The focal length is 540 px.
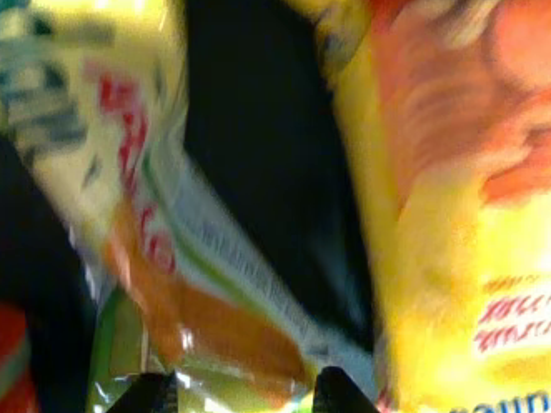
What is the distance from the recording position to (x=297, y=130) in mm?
115

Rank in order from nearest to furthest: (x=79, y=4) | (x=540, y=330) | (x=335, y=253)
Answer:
(x=79, y=4)
(x=540, y=330)
(x=335, y=253)

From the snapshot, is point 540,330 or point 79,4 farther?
point 540,330

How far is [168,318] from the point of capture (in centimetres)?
8.8

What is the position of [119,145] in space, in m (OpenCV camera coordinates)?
(-0.024, -0.009, 0.082)

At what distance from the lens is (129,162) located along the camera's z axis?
0.08 meters

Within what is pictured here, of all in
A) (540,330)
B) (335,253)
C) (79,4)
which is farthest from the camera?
(335,253)

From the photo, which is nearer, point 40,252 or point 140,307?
point 140,307

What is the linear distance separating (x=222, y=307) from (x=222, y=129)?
4.0cm

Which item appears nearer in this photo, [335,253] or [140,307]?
[140,307]

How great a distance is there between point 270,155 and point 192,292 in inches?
1.51

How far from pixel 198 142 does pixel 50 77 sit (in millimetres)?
39

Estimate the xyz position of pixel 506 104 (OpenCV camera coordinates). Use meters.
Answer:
(0.039, -0.017, 0.093)

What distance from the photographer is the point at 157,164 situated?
0.283 ft

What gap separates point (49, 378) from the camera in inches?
4.62

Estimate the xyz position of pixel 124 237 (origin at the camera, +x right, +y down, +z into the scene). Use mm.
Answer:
(-24, 5, 84)

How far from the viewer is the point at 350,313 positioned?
0.400 ft

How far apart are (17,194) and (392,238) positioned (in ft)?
0.25

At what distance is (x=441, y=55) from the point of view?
9.1 cm

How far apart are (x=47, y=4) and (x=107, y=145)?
0.072 ft

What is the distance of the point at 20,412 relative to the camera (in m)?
0.08

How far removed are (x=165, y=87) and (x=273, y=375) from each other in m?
0.05

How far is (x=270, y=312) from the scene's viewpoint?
9.5cm
